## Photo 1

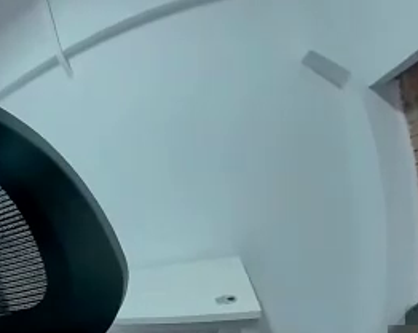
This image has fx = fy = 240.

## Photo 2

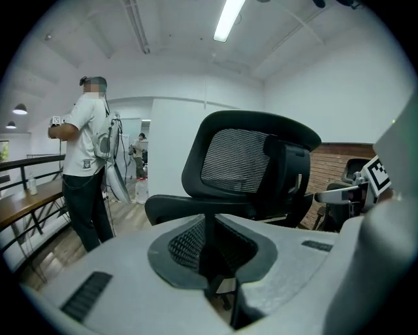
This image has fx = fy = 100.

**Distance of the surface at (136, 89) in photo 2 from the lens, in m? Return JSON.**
{"answer_m": 1.39}

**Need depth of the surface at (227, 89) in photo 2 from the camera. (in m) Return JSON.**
{"answer_m": 1.80}

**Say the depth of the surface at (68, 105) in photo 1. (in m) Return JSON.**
{"answer_m": 1.32}

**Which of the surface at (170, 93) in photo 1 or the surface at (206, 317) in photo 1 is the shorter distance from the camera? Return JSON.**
{"answer": "surface at (206, 317) in photo 1"}

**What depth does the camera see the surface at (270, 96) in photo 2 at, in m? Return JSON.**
{"answer_m": 1.82}

